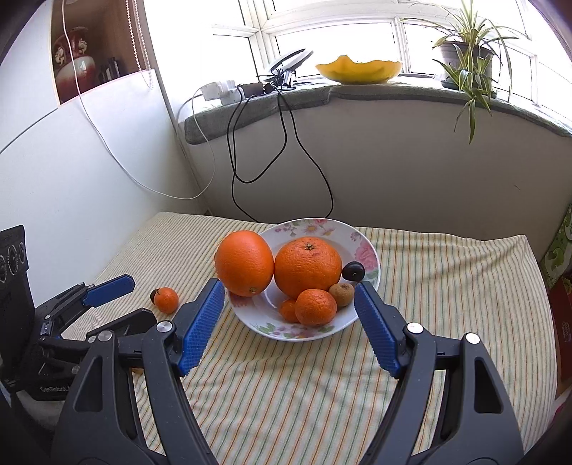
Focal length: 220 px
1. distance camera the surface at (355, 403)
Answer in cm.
14.1 centimeters
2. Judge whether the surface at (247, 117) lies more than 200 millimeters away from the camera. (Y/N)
Y
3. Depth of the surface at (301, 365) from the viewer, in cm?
18.6 centimeters
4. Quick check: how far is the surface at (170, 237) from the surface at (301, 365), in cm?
36.2 centimeters
